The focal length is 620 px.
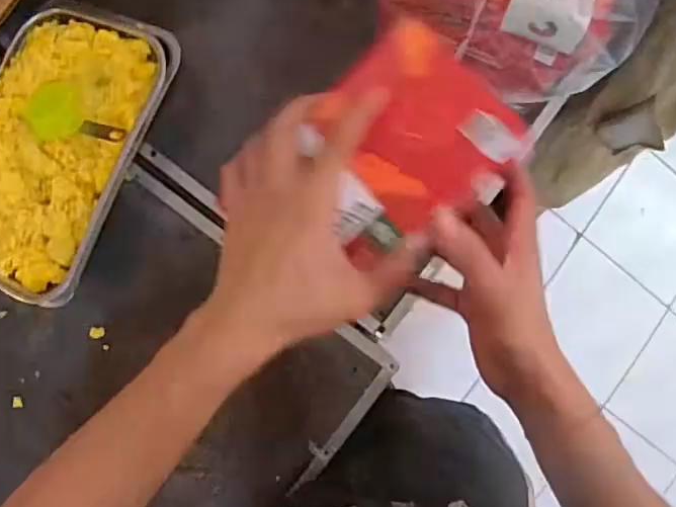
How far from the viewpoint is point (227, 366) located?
0.332 meters

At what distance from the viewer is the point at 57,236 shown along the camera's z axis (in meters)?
0.595

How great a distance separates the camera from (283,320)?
0.338m

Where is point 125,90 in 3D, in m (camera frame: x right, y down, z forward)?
(-0.220, -0.169, 0.599)

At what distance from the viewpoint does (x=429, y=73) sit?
14.01 inches

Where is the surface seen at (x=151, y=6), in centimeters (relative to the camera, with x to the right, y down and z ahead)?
(-23.1, -29.9, 68.9)

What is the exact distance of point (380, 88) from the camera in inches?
13.93

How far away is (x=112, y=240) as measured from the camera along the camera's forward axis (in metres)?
0.619

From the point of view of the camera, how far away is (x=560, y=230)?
1.423m

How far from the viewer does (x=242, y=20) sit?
665mm

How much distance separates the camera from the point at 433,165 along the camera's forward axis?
36.9 cm

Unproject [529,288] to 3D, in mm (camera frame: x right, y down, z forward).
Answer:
(110, 20, 345)
